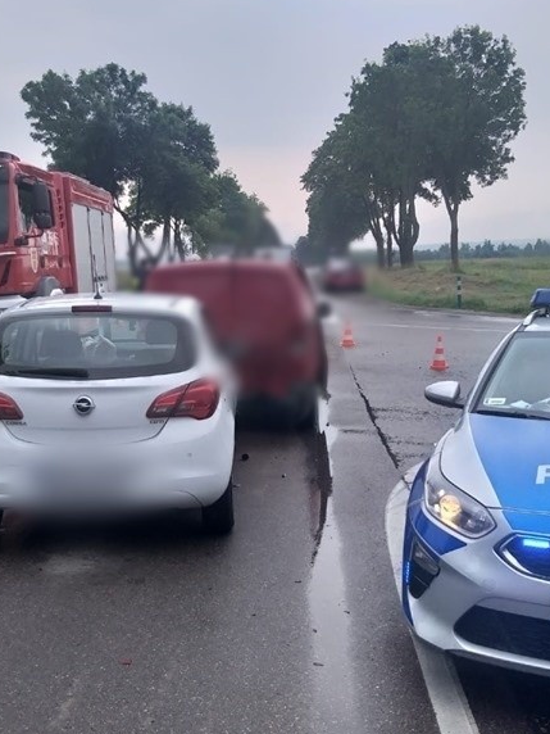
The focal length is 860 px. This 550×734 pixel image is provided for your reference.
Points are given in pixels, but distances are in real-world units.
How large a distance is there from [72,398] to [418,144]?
874 centimetres

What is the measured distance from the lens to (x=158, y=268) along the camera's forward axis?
6.65 metres

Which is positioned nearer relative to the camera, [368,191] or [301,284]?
[301,284]

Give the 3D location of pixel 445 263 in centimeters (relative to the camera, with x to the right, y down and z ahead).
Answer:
(220, -134, 1110)

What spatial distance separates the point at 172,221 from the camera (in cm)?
968

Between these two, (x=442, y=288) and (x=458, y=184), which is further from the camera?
(x=442, y=288)

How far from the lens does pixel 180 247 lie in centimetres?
788

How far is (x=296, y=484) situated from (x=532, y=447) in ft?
10.1

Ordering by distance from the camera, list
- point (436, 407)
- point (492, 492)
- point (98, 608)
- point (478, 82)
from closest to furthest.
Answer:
point (492, 492), point (98, 608), point (436, 407), point (478, 82)

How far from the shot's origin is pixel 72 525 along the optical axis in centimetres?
543

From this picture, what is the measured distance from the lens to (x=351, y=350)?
15.3m

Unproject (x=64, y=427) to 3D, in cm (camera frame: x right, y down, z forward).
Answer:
(-113, 33, 461)

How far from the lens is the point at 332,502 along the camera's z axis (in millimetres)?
6055

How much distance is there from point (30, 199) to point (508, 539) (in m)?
9.64

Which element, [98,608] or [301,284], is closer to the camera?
[98,608]

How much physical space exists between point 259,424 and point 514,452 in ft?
16.9

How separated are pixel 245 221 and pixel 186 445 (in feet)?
6.02

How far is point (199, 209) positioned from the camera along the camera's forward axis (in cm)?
1023

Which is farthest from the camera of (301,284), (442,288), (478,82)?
(442,288)

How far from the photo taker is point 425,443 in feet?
26.1

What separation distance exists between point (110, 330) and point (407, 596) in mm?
2354

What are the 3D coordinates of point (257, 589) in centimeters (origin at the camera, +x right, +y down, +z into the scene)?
(-9, 113, 441)

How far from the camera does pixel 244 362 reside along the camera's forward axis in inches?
225
